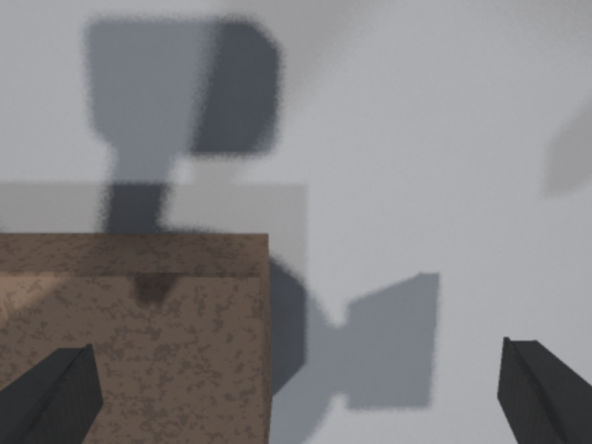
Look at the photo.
how far away is point 412,213 from the box at 135,315
I need it in cm.
7.2 cm.
the depth at the box at 135,315? I need it in cm.
13.0 cm.
Is point 412,213 more than 20 cm from where the picture was taken? Answer yes or no.
No.
What distance separates point 95,400 from the camera? I need it in cm.
11.1 cm.
Say the depth of point 170,304. I need it in cm.
12.9 cm.
Does point 521,164 fall at a range of less than 11 cm from the camera? Answer yes or no.
No.
Need depth of point 1,32 from the camera. I need it in cm.
13.0 cm.
